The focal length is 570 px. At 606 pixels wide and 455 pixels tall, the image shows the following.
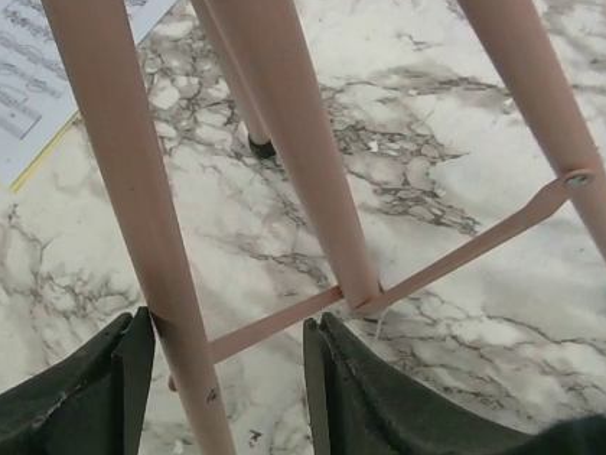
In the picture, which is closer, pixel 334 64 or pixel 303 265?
pixel 303 265

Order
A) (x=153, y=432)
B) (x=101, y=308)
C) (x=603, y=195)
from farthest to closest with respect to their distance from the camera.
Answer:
(x=101, y=308)
(x=153, y=432)
(x=603, y=195)

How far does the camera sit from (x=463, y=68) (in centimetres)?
38.7

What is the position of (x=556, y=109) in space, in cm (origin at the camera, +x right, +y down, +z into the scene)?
(7.0, -3.3, 16.5)

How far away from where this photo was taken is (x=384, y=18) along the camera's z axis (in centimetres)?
42.4

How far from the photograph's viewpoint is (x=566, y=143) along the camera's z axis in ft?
0.573

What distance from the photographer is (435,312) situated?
318 millimetres

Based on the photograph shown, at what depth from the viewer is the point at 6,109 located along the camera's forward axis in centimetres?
47.8

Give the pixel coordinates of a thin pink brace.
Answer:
[437,270]

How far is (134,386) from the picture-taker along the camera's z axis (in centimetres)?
12.4

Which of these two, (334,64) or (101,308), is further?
(334,64)

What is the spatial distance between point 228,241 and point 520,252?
0.175 meters

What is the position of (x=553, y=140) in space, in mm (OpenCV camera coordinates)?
(73, -25, 174)

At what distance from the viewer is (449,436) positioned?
70 millimetres

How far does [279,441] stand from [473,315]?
12.6 centimetres

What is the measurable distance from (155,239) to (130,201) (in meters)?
0.012

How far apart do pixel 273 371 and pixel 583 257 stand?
0.180 meters

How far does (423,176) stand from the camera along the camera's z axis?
1.174 ft
